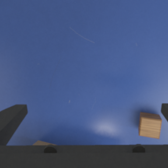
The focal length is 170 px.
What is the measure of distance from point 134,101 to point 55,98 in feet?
0.407

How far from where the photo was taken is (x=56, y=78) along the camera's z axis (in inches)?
10.78

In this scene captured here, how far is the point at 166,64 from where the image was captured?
0.226 m

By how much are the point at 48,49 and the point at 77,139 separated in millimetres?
152

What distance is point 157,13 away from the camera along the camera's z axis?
0.221m

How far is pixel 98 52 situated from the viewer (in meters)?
0.250

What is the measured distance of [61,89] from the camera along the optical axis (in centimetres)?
27.4

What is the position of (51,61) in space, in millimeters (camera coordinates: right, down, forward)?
(-52, -36, 273)

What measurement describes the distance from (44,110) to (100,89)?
0.337 ft

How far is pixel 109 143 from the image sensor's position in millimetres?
262

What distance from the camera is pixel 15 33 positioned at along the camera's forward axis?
0.285m

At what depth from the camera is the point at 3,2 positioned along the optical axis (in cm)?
28.4

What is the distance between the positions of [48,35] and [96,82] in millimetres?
107

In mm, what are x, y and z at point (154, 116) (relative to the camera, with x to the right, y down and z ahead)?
(95, 44, 222)

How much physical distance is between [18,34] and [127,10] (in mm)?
176

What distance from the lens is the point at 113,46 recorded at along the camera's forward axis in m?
0.243

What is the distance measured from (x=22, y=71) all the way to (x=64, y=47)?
8.5 cm

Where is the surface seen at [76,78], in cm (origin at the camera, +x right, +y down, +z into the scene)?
(-1.1, -0.9, 26.4)
